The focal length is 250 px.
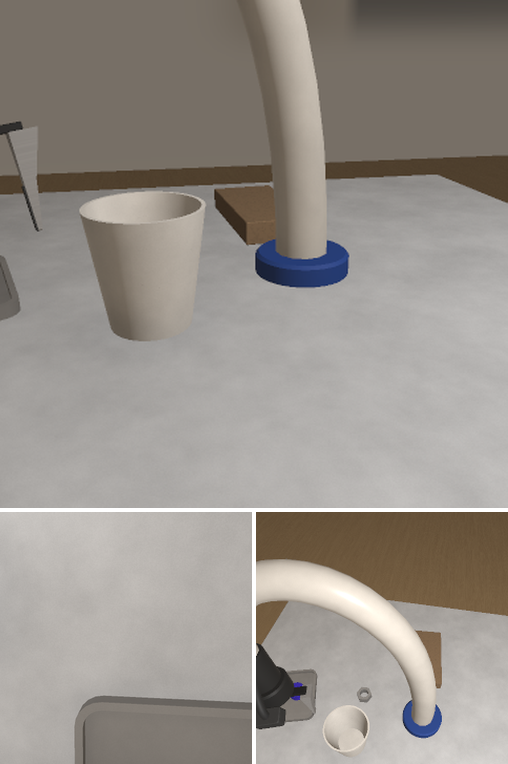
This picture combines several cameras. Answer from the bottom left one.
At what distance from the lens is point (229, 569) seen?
5.92 inches

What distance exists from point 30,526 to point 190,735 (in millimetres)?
161

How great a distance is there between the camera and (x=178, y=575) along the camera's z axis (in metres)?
0.151

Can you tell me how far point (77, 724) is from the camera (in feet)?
0.490

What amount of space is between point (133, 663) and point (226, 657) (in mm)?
53

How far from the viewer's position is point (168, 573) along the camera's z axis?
151 millimetres

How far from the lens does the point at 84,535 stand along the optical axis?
148 mm

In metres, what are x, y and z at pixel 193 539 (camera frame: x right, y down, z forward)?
(0.037, -0.056, 0.148)

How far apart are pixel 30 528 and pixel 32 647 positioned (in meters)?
0.074

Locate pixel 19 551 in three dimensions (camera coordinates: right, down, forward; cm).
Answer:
(-6.6, -5.5, 14.9)

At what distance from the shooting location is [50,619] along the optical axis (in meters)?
0.154

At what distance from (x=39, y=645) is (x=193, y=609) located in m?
0.097

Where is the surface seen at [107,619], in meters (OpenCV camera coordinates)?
(-0.012, -0.011, 0.154)

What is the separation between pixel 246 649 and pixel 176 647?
0.127ft

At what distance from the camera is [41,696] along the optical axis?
0.160m

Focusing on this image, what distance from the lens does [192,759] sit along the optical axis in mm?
160

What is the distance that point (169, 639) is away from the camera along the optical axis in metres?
0.155
